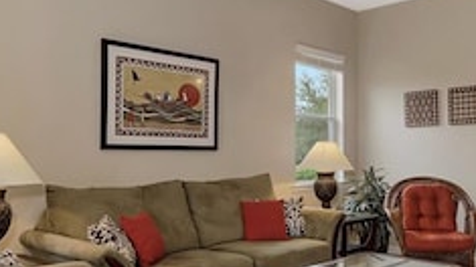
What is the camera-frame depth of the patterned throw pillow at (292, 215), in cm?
409.4
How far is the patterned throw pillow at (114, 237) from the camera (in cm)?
298.6
